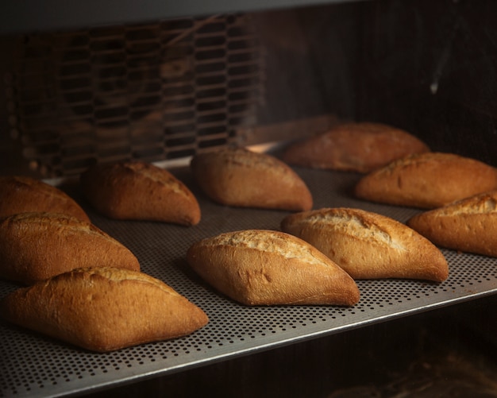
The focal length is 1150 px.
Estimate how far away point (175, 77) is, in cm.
117.2
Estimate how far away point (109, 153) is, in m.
1.168
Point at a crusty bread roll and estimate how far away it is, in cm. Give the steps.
Position in the image: (271, 269)
Opposite edges: (186, 253), (358, 290)
Span in the image = √((358 − 186)² + (290 − 253)²) = 176 px
True span ≈ 14.3 cm
Depth = focal length × true span / span in the image = 1150 × 14.3 / 176 = 93.4 cm
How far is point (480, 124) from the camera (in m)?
1.118
